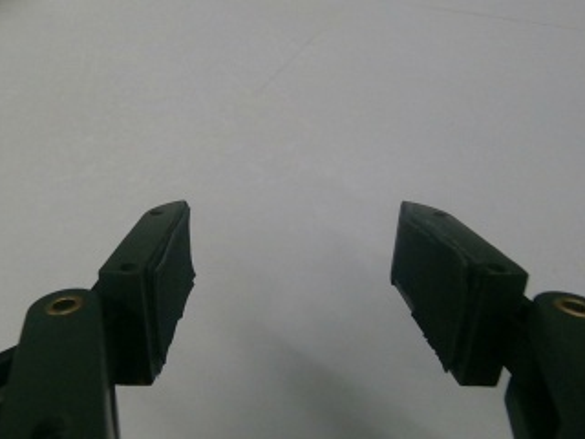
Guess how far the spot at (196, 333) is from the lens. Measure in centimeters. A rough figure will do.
14
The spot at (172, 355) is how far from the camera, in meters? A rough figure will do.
0.14
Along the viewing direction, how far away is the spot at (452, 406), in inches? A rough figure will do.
5
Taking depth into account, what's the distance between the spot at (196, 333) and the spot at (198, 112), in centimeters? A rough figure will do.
13
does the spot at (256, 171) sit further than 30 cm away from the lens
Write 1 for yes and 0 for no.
0
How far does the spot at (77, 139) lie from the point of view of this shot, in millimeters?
213
